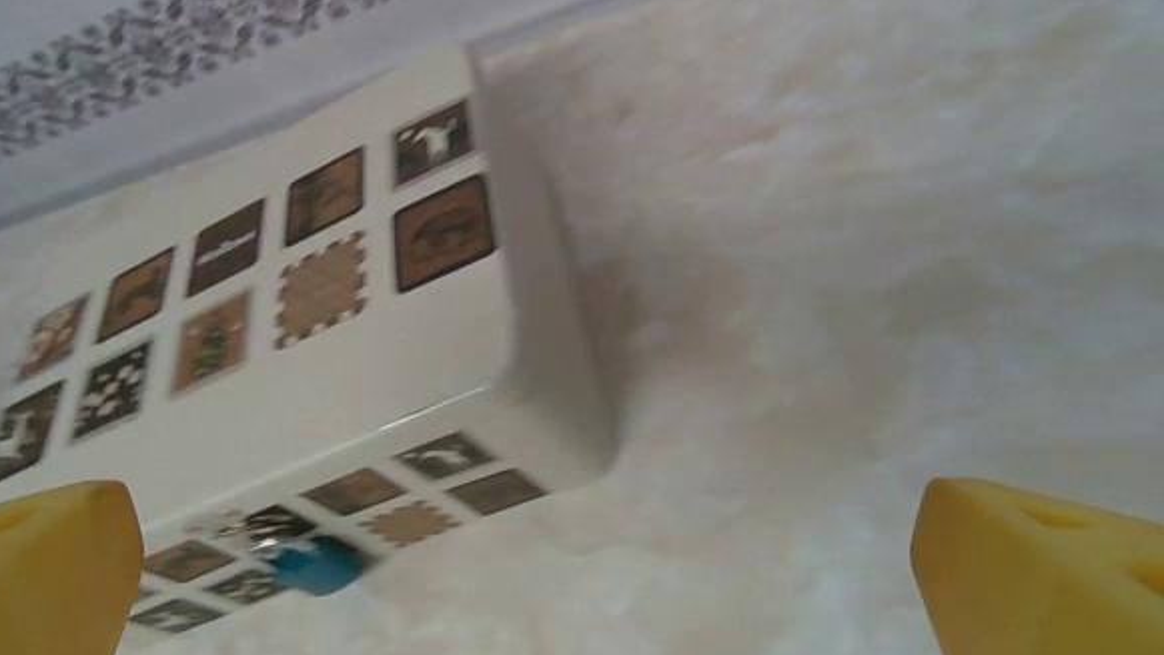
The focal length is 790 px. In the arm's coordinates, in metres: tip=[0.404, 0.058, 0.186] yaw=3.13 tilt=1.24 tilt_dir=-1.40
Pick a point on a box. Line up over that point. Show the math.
Box: at (263, 335)
Going straight down, the gripper lands: below the image
Error right in the image ≈ -0.150 m
Error up in the image ≈ 0.126 m
Image right, in the arm's axes = (cos(yaw), sin(yaw)) = (cos(3.13), sin(3.13)) = (-1.000, 0.012)
Image up, in the arm's axes = (-sin(yaw), cos(yaw)) = (-0.012, -1.000)
Move = error right * image right + error up * image up = -0.150 * (-1.000, 0.012) + 0.126 * (-0.012, -1.000) = (0.148, -0.128) m
Goal = tip + move = (0.404, 0.058) + (0.148, -0.128) = (0.552, -0.070) m
Length of the move = sqrt(0.148^2 + (-0.128)^2) = 0.196 m
Lined up already (within 0.02 m)? 0.196 >= 0.02, so no
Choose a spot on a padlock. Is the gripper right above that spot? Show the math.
Padlock: at (311, 567)
Going straight down, the gripper lands: below the image
Error right in the image ≈ -0.163 m
Error up in the image ≈ 0.064 m
Image right, in the arm's axes = (cos(yaw), sin(yaw)) = (cos(3.13), sin(3.13)) = (-1.000, 0.012)
Image up, in the arm's axes = (-sin(yaw), cos(yaw)) = (-0.012, -1.000)
Move = error right * image right + error up * image up = -0.163 * (-1.000, 0.012) + 0.064 * (-0.012, -1.000) = (0.162, -0.066) m
Goal = tip + move = (0.404, 0.058) + (0.162, -0.066) = (0.566, -0.008) m
Length of the move = sqrt(0.162^2 + (-0.066)^2) = 0.175 m
Lined up (within 0.02 m)? 0.175 >= 0.02, so no
